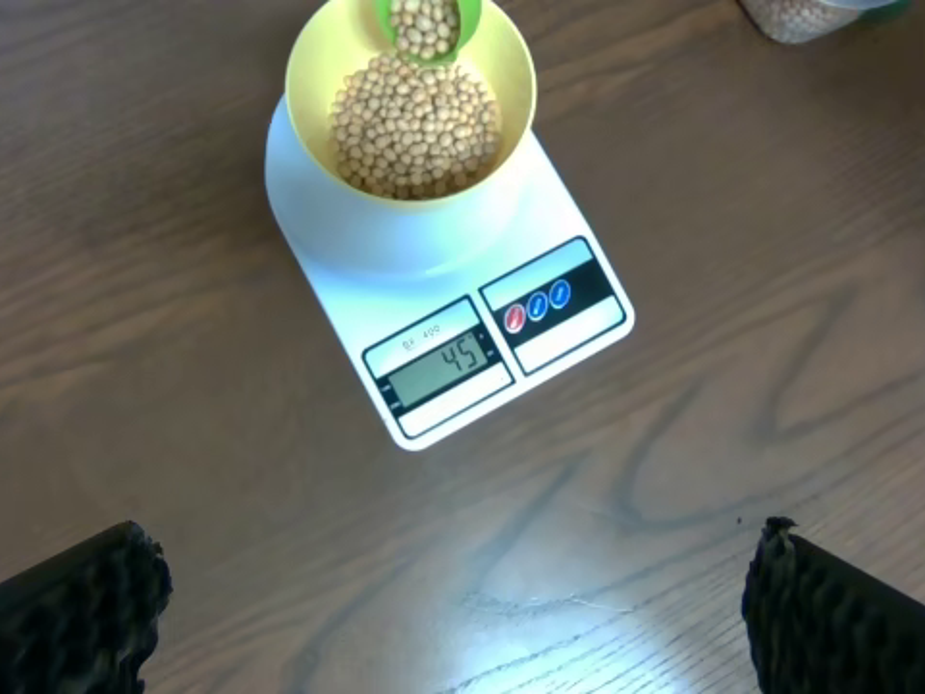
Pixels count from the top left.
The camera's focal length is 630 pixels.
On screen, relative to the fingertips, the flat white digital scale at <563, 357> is higher.
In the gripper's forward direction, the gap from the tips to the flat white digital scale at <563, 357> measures 23.9 cm.
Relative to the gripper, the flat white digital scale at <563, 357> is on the right.
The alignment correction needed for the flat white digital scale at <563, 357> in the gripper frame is 5.6 cm right and 8.5 cm down.
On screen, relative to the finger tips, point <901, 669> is lower.
